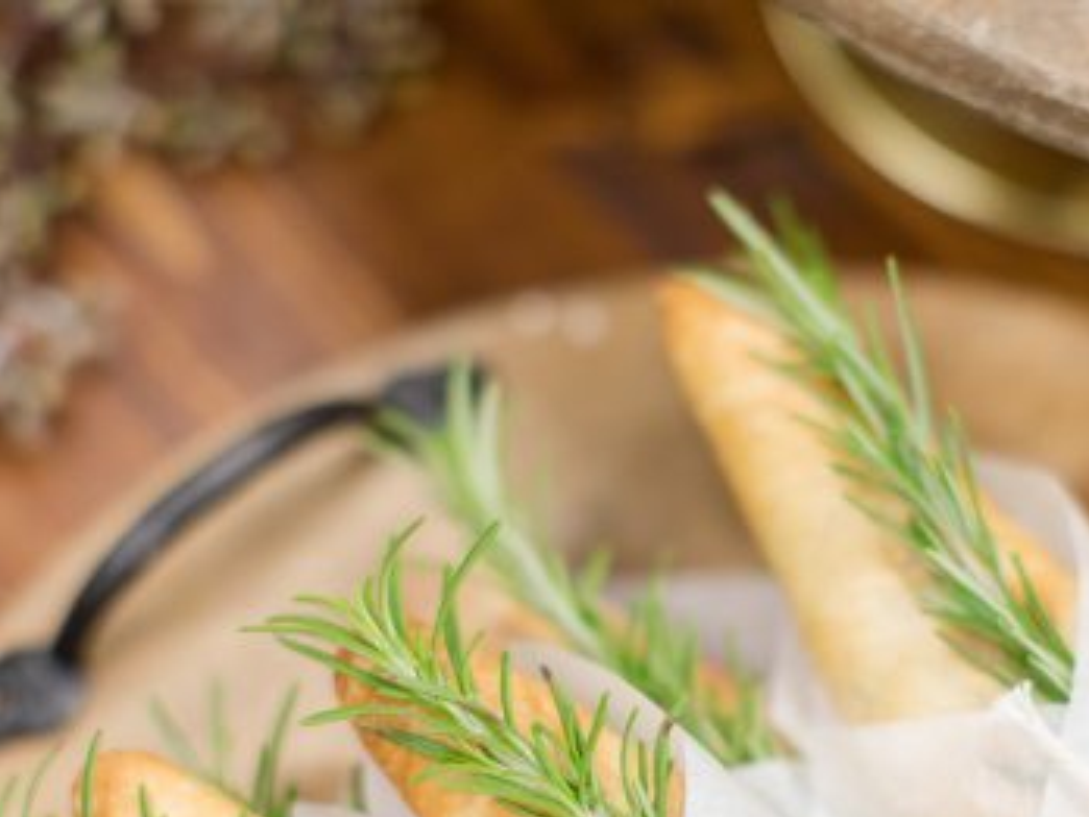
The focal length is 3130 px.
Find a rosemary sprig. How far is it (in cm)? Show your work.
Position in the image: (896, 452)
Edge pixels: (721, 195), (1053, 696)
Size in pixels = √((1053 − 721)² + (696 − 195)²) = 601 px
Real size ≈ 10.4 cm
Depth = focal length × real size ÷ size in pixels = 3130 × 10.4 ÷ 601 = 54.2 cm
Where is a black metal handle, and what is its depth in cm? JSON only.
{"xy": [61, 662], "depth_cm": 60.7}
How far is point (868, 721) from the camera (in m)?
0.550
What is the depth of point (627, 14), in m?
0.748
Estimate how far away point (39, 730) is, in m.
0.607
